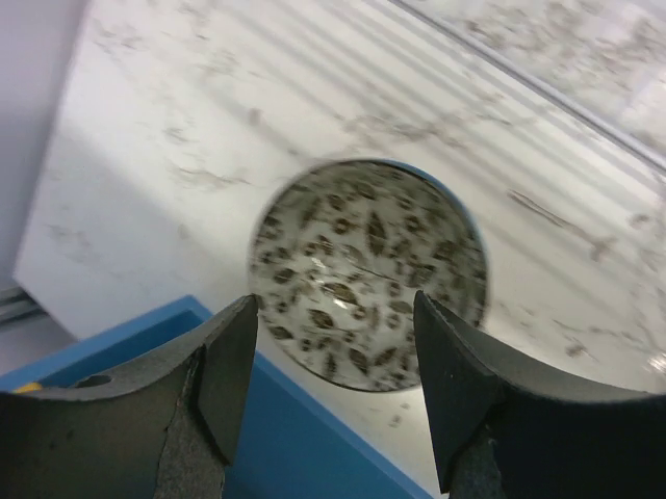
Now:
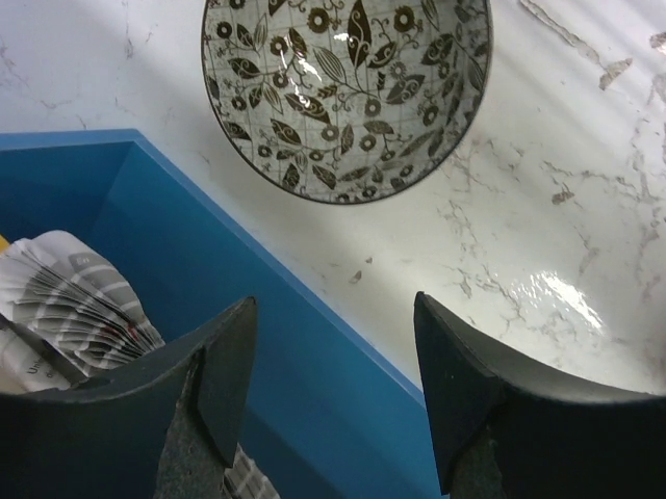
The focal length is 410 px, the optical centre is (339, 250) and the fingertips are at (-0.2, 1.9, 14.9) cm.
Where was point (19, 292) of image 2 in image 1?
out of view
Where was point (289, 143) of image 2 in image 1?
[325, 329]
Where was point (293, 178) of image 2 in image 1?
[332, 366]
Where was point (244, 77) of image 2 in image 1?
[285, 283]
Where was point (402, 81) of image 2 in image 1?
[417, 269]
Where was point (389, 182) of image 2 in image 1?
[416, 372]
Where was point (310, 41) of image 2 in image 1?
[335, 241]
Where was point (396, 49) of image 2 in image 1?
[410, 244]
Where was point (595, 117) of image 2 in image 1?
[593, 283]
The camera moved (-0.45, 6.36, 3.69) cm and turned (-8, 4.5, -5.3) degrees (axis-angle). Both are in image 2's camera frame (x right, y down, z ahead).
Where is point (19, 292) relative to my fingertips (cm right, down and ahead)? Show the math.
In image 1: out of view, so can't triangulate
Estimated depth: about 15.3 cm
Right of the camera: about -12.1 cm
Down from the camera: about 1.6 cm
Offset = (right, down, depth) - fingertips = (-12.1, 1.6, 15.3) - (-0.2, 1.9, 14.9) = (-11.9, -0.3, 0.4) cm
Between the fingers? no
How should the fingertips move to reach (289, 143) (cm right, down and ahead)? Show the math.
In image 1: (325, 329)
Lens distortion: small
Corrected for the turn = (325, 329) rotated by (8, -4.5, 5.3) degrees = (289, 268)
Disparity in y = 268 - 143 = 125 px
Pixels from centre = 268 - 250 = 18 px
Depth = (focal length * move down - pixels from centre * move ahead) / disparity = (410 * 6.36 - 18 * 3.69) / 125 = (2607.6 - 66.42) / 125 = 2541.18 / 125 = 20.3 cm
Right of the camera = (x - centre x) * depth / focal length = (289 - 339) * 20.3 / 410 = -2.5 cm
Down from the camera = (y - centre y) * depth / focal length = (143 - 250) * 20.3 / 410 = -5.3 cm
Offset = (right, down, depth) - fingertips = (-2.5, -5.3, 20.3) - (-0.2, 1.9, 14.9) = (-2.3, -7.2, 5.4) cm
Between the fingers? no
